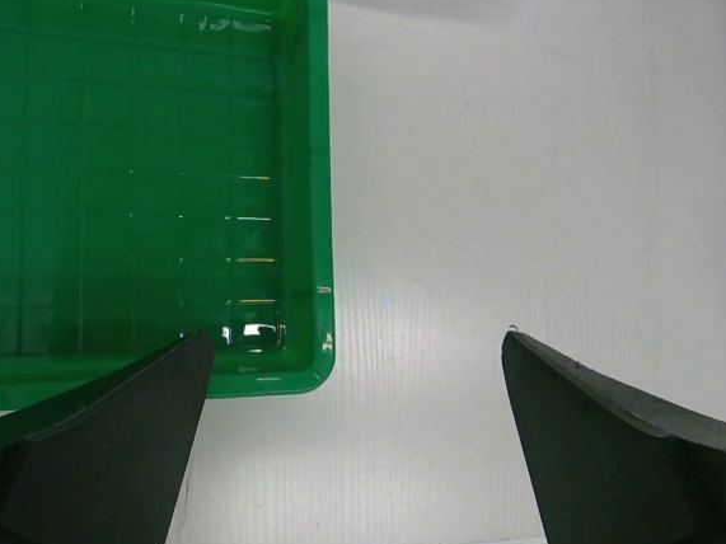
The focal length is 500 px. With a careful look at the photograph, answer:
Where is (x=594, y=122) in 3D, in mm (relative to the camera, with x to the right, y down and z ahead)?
(177, -115, 388)

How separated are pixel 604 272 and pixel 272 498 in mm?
285

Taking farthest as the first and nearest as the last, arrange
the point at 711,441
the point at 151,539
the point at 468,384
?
1. the point at 468,384
2. the point at 151,539
3. the point at 711,441

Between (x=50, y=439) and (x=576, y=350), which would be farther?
(x=576, y=350)

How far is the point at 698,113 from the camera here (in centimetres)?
41.9

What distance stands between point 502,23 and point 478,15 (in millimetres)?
21

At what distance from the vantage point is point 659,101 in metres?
0.410

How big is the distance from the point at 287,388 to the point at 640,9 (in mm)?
422

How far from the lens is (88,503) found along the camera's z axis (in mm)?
82

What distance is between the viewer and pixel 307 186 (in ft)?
0.875

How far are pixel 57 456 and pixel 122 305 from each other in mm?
224

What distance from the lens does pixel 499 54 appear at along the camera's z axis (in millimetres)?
371

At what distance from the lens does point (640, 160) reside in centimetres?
39.5

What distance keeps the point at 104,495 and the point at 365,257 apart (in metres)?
0.248

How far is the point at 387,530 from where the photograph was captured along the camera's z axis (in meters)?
0.315

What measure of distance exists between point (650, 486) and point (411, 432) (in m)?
0.262

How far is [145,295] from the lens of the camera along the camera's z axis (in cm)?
28.2

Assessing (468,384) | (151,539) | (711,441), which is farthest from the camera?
(468,384)

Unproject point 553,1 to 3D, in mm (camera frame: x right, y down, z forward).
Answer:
(147, -210, 392)

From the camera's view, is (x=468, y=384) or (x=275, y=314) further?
(x=468, y=384)

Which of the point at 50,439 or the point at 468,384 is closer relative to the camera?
the point at 50,439

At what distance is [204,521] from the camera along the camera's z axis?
285mm

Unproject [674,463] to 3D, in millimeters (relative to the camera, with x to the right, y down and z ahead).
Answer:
(43, 26, 68)
